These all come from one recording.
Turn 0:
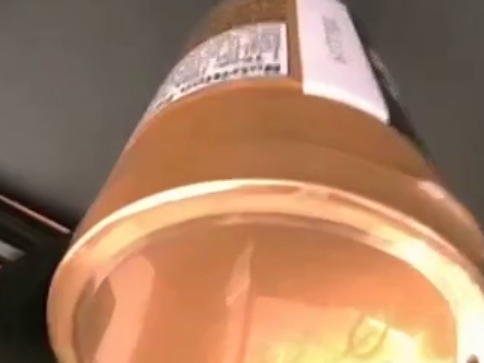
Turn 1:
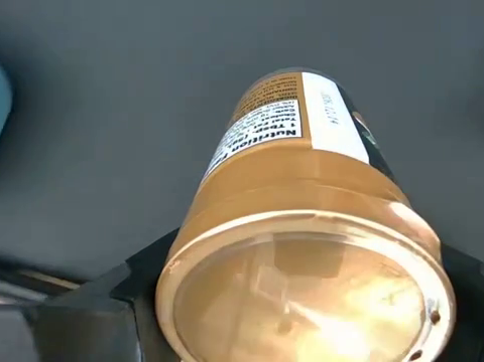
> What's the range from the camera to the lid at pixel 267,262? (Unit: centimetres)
6.9 centimeters
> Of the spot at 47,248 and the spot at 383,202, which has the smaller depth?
The spot at 383,202
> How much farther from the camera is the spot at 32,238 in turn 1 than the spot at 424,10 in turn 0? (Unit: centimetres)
14.6 centimeters
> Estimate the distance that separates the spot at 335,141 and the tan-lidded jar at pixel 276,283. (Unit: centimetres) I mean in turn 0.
2.3 centimeters
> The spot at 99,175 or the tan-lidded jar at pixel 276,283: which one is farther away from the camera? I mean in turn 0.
The spot at 99,175
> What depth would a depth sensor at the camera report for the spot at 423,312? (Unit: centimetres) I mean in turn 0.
7.1 centimeters
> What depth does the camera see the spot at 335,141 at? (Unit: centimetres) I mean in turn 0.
7.3 centimeters
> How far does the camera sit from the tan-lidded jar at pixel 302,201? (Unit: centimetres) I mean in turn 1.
6.4 centimeters
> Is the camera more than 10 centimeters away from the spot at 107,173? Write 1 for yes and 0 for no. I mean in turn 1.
1
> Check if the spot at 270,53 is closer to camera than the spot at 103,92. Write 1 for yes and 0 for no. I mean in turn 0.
1
